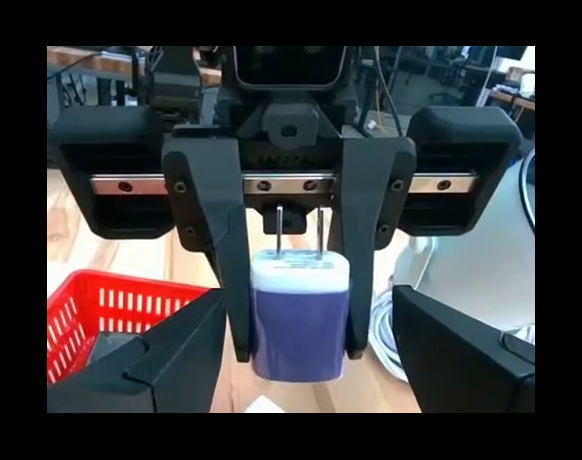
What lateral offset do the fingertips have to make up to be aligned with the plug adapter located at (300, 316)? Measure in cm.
Roughly 0.5 centimeters left.

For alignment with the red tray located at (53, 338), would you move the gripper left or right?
Left, I think.

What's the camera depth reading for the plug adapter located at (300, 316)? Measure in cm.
Roughly 10.3 centimeters from the viewpoint.

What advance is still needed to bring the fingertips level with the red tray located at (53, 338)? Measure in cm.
About 11.1 centimeters, forward only.

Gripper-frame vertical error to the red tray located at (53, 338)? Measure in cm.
Move 8.9 centimeters down.

